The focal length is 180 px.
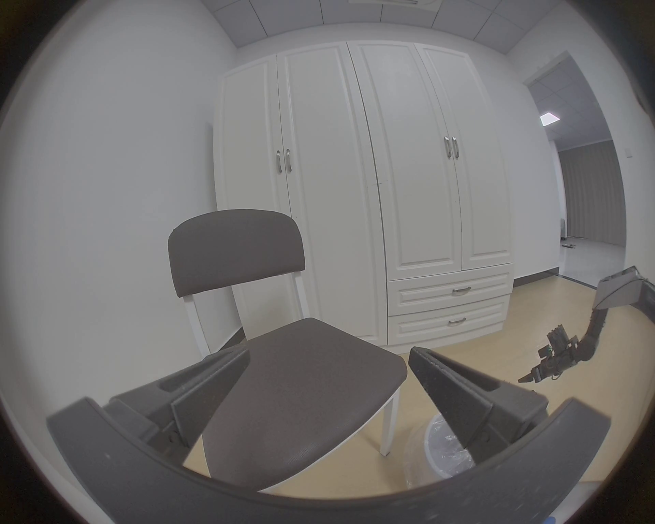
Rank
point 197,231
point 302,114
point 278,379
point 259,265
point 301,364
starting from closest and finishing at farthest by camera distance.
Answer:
1. point 278,379
2. point 301,364
3. point 197,231
4. point 259,265
5. point 302,114

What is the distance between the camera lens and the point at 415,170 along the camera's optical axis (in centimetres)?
68.6

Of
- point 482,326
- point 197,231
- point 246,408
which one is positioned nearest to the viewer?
point 246,408

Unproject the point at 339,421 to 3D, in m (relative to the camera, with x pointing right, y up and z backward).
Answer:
(0.020, -0.233, -0.206)

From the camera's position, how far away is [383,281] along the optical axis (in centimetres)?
79.6

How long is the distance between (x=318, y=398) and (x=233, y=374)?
253 millimetres

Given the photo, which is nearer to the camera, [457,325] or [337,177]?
[337,177]

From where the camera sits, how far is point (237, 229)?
0.444m

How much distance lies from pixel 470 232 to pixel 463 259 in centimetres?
14.1

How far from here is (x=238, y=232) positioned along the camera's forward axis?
445mm

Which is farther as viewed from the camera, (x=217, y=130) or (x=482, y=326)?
(x=482, y=326)

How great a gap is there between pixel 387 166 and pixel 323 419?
860 mm

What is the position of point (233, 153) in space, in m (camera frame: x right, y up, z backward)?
(-0.467, 0.547, -0.740)

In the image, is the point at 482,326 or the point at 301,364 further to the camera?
the point at 482,326

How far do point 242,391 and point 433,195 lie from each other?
94.7cm

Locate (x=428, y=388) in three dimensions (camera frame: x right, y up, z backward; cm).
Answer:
(5.1, -6.3, -6.9)

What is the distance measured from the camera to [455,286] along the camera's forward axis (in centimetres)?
75.6

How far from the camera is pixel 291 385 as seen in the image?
28.7 centimetres

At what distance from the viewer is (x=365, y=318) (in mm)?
842

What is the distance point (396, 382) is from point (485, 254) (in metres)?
0.865

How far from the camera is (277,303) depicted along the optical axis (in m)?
0.862

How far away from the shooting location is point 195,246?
377mm

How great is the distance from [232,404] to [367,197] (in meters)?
0.806
